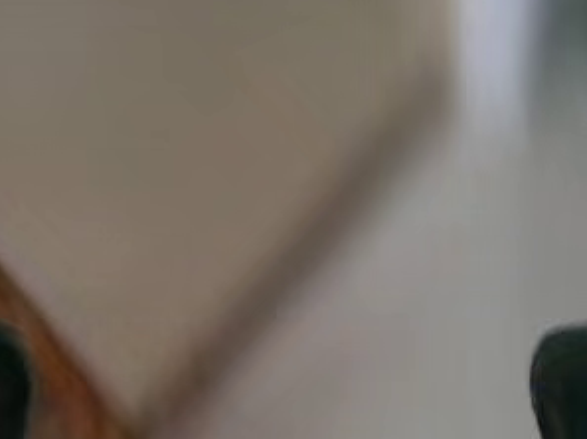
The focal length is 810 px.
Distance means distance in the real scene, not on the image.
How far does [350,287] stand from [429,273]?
8.2cm

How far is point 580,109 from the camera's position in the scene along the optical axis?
919 mm

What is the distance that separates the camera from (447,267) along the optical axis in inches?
33.16

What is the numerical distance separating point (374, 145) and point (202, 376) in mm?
322

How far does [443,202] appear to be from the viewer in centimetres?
88.1

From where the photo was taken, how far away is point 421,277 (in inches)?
33.13

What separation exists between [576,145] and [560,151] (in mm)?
17

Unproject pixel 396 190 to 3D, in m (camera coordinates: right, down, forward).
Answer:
(0.110, -0.030, 0.899)

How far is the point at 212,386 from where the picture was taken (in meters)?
0.83

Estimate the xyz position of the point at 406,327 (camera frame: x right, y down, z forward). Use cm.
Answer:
(11.3, 11.0, 82.2)

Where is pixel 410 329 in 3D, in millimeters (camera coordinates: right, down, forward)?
(116, 112, 820)

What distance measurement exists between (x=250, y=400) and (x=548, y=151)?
416 millimetres

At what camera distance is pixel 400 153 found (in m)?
0.93

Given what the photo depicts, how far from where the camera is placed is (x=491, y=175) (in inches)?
35.11

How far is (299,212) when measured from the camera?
86.8cm

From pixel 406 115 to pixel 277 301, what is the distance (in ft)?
0.88

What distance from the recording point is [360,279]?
852 mm
